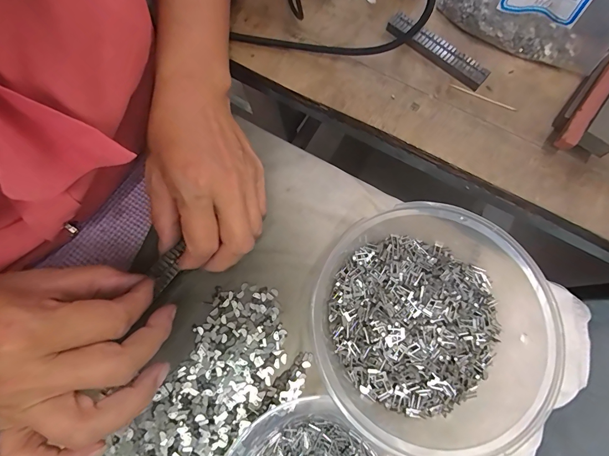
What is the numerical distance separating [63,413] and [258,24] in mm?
308

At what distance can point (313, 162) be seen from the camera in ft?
1.00

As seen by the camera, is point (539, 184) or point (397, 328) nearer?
point (397, 328)

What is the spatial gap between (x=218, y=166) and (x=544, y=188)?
0.817 feet

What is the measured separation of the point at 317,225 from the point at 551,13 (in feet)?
0.80

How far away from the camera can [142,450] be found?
23.6 cm

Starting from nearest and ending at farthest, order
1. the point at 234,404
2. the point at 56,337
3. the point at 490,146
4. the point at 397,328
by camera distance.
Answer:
1. the point at 56,337
2. the point at 397,328
3. the point at 234,404
4. the point at 490,146

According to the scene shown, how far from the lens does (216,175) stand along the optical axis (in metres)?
0.21

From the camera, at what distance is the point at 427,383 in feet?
0.70

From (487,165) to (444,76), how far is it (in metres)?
0.09

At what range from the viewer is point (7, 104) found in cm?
16.8

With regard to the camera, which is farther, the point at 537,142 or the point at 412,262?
the point at 537,142

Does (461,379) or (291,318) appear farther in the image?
(291,318)

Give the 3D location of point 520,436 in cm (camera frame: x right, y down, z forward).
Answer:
(11.3, 10.9, 17.6)

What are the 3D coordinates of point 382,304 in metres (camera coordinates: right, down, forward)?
(0.049, 0.047, 0.210)

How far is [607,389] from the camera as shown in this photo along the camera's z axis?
13.15 inches

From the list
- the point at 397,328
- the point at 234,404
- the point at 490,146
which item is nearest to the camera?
the point at 397,328

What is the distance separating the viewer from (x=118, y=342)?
0.20 m

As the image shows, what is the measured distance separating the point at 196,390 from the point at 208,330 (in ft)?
0.13

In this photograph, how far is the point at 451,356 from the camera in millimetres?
212

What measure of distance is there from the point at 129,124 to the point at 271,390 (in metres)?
0.20

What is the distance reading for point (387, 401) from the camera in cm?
21.1

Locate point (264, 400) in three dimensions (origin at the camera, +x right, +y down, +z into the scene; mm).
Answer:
(-27, 119, 244)
